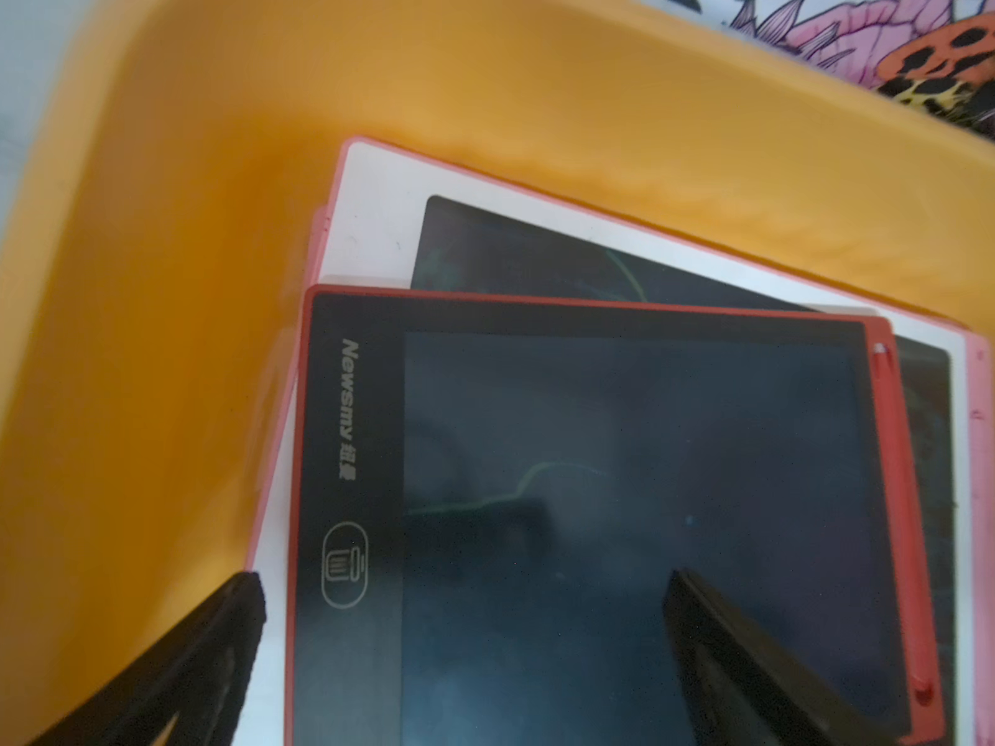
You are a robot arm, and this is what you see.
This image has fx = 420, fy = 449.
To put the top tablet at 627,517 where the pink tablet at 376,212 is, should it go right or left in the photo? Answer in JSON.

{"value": "left"}

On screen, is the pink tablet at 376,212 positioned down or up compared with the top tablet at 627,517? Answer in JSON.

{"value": "up"}

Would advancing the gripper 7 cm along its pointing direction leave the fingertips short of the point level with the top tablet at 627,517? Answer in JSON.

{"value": false}

